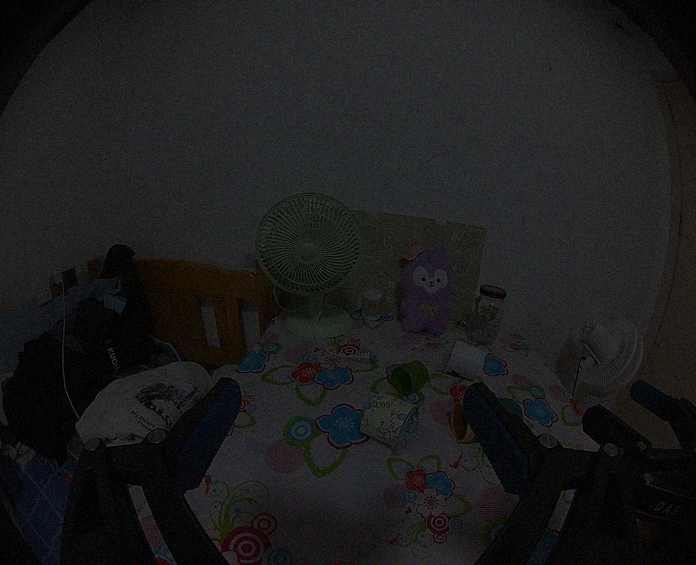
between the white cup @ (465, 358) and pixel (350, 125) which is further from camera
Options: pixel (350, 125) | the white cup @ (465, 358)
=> pixel (350, 125)
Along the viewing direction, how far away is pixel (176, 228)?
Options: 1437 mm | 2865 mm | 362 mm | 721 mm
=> 721 mm
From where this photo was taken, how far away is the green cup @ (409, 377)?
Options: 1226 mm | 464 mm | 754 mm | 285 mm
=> 464 mm
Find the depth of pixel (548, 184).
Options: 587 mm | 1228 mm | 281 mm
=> 587 mm
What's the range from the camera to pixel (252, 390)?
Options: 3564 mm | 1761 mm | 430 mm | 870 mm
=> 430 mm
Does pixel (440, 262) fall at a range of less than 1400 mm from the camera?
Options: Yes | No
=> Yes
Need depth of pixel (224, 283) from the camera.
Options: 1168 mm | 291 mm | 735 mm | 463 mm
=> 735 mm
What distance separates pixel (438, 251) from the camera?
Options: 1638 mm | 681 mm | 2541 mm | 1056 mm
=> 681 mm
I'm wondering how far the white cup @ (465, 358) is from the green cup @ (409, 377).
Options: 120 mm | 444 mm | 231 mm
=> 120 mm
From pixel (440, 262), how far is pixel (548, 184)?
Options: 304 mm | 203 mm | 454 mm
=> 454 mm
